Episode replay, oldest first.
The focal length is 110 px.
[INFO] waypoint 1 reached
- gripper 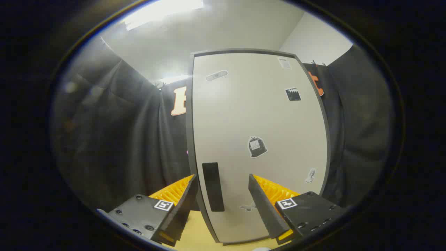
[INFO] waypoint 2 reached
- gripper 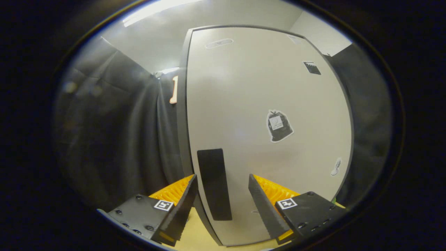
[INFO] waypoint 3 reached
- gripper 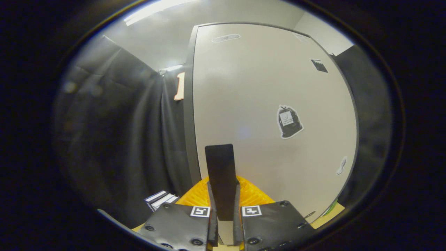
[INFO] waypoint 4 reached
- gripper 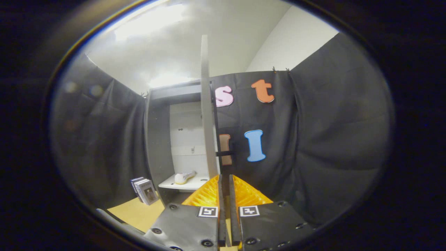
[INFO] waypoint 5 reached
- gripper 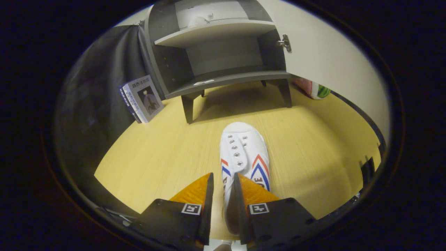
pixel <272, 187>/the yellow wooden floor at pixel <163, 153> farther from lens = yellow wooden floor at pixel <163, 153>
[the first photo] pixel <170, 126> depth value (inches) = 31.0
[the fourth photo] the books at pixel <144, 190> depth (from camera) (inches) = 22.5
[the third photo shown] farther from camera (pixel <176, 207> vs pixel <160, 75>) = pixel <160, 75>
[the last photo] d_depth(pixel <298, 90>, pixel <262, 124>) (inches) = 5.4
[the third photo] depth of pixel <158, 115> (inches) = 28.7
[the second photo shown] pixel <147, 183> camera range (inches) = 20.5
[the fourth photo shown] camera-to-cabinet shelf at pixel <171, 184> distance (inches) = 19.5
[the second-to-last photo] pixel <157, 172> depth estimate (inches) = 20.0
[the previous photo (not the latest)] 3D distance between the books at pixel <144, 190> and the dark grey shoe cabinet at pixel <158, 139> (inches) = 19.8
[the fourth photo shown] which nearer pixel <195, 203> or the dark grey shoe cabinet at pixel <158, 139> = pixel <195, 203>
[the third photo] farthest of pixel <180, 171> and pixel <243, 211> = pixel <180, 171>
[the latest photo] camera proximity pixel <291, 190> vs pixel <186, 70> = pixel <291, 190>
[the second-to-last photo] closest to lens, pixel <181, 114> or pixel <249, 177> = pixel <181, 114>
